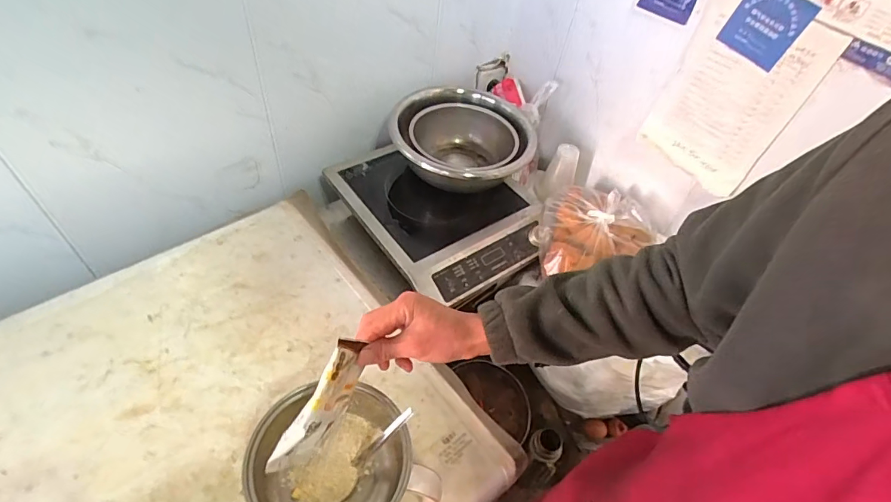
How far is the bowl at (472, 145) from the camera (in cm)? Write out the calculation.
Endpoints: (388, 135), (537, 135)
Physical size: about 32.8 cm
Size in pixels = 537 - 388 = 149 px
Focal length: about 460 px
Distance from the camera = focal length * physical size / size in pixels = 460 * 32.8 / 149 = 101.3 cm
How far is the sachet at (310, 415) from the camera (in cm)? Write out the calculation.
Endpoints: (361, 341), (283, 470)
Physical size: about 15.3 cm
Size in pixels = sqrt((361 - 283)^2 + (470 - 341)^2) = 151 px
Distance from the camera = focal length * physical size / size in pixels = 460 * 15.3 / 151 = 46.6 cm
